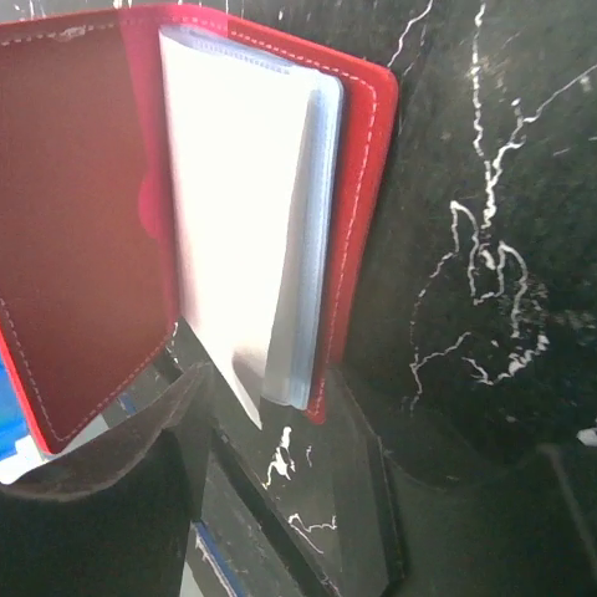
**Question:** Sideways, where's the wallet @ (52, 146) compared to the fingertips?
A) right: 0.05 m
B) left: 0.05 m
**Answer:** B

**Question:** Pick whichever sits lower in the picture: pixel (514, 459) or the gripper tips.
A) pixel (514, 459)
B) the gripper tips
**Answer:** A

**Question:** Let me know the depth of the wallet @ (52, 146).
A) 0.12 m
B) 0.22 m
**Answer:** A

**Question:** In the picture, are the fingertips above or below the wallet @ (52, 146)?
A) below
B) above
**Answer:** A

